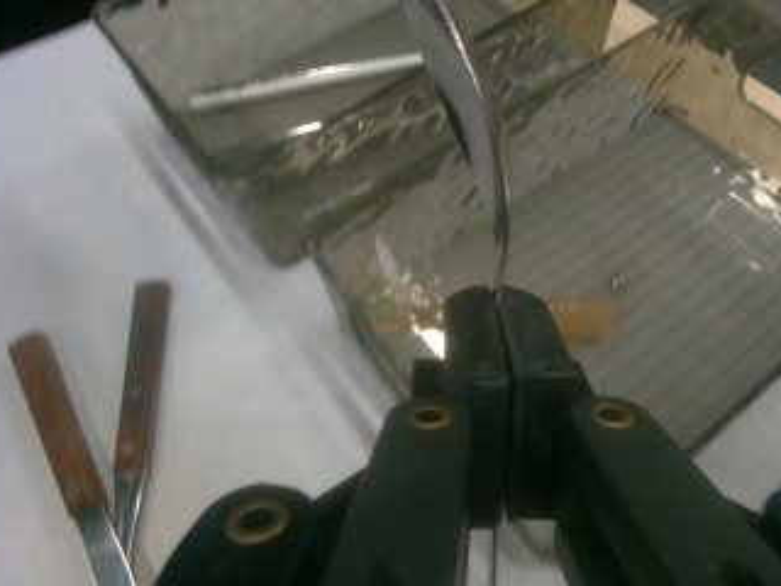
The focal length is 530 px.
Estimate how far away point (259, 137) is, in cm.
33.2
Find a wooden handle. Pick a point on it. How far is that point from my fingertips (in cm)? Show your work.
Where the fingertips would meet: pixel (485, 325), depth ≈ 11.2 cm
Wooden handle: pixel (32, 355), depth ≈ 25.3 cm
Forward = object depth - fingertip depth = 25.3 - 11.2 = 14.1 cm
Right of the fingertips ≈ -20.7 cm
Down from the fingertips ≈ 2.3 cm
Distance = sqrt(forward^2 + right^2 + down^2) = sqrt(14.1^2 + (-20.7)^2 + 2.3^2) = 25.2 cm
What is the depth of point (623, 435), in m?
0.067
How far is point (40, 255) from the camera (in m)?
0.293
